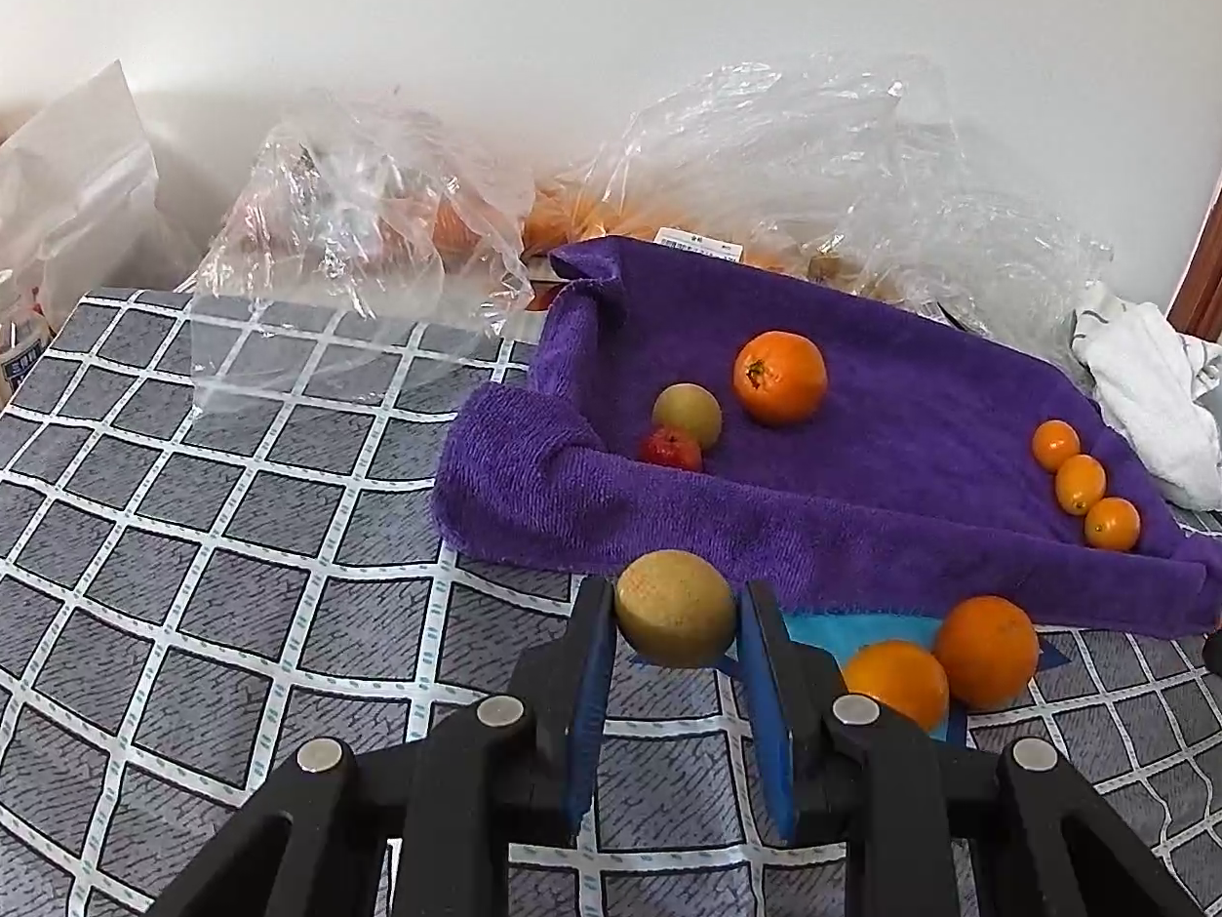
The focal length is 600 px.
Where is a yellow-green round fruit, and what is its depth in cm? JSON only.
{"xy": [675, 607], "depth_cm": 11.0}
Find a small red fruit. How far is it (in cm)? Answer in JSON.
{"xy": [672, 448], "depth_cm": 21.2}
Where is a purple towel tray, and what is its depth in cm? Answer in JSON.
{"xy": [782, 548], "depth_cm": 18.3}
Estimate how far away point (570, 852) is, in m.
0.114
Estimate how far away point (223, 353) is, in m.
0.210
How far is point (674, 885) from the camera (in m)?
0.114
